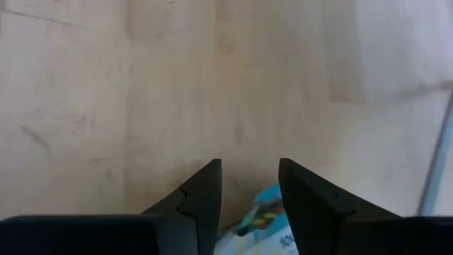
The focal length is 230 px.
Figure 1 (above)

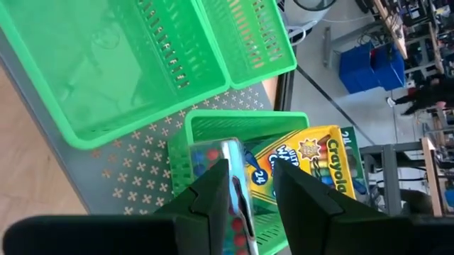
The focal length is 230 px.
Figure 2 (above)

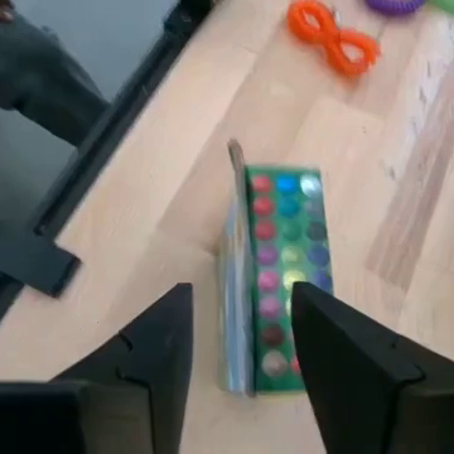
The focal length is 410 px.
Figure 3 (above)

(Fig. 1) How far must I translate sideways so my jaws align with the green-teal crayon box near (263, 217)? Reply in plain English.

7 millimeters to the right.

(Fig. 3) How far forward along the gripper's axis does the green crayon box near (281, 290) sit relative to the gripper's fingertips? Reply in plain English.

Looks like 15 millimeters.

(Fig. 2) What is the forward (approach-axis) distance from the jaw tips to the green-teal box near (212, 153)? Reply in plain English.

27 millimeters ahead.

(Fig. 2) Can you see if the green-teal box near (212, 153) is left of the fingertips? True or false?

True.

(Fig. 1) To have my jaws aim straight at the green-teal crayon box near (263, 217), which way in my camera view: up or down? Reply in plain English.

Go down.

